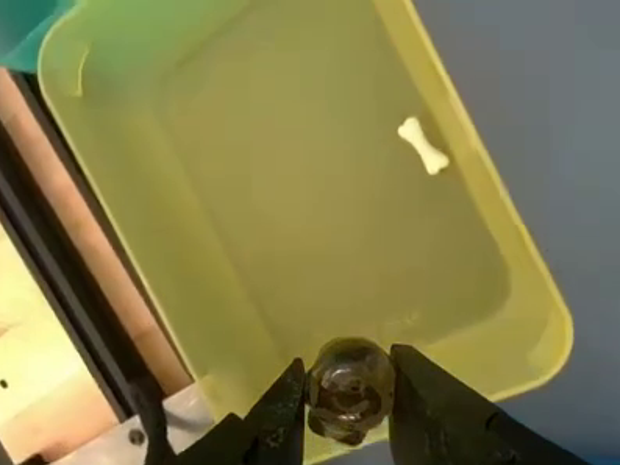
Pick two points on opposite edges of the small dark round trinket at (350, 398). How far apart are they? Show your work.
Real span ≈ 2.1 cm
Edge pixels: (348, 445), (353, 337)
Apparent span = √((353 − 348)² + (445 − 337)²) = 108 px
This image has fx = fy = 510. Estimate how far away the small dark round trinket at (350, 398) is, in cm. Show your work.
Depth = focal length × real span ÷ apparent span = 510 × 2.1 ÷ 108 = 9.9 cm
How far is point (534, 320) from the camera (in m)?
0.18
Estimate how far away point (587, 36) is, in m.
0.19
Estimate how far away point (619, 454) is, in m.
0.21
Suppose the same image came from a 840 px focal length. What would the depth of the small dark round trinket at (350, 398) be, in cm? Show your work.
Depth = focal length × real span ÷ apparent span = 840 × 2.1 ÷ 108 = 16.3 cm
